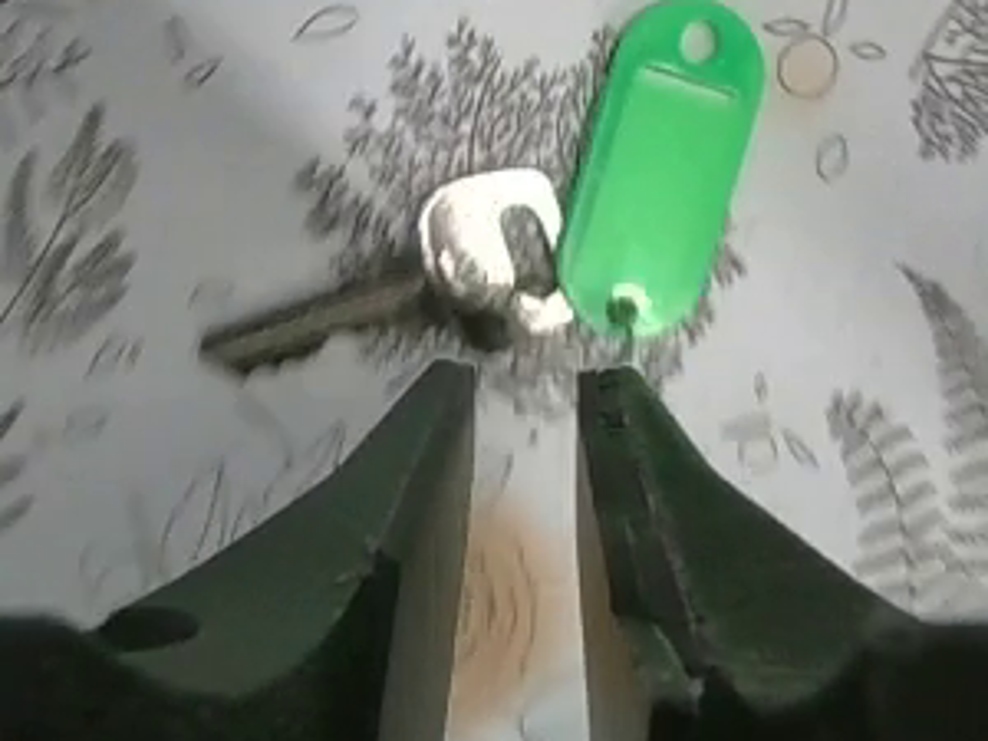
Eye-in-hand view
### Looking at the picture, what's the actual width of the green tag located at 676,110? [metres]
0.02 m.

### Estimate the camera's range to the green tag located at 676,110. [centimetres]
18 cm.

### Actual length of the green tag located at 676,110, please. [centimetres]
5 cm.

